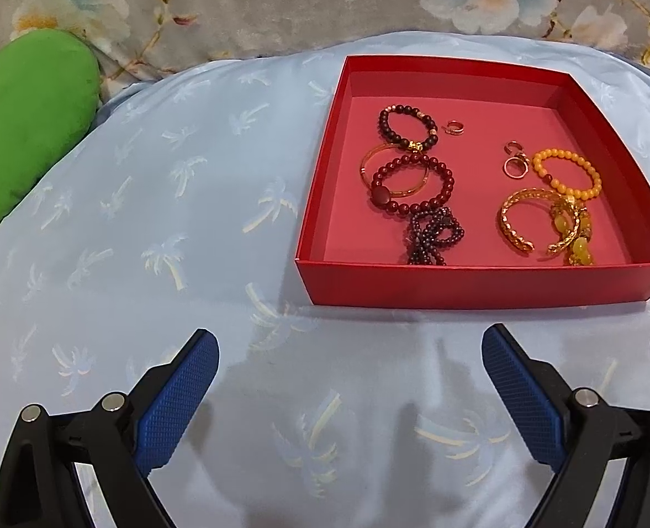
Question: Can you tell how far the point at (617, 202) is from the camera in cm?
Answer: 19 centimeters

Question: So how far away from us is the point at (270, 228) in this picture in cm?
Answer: 24 centimeters

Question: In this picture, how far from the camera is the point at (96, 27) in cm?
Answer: 35 centimeters

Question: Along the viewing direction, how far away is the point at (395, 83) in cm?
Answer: 30 centimeters

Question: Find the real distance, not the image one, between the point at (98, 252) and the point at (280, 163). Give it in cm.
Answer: 18 centimeters

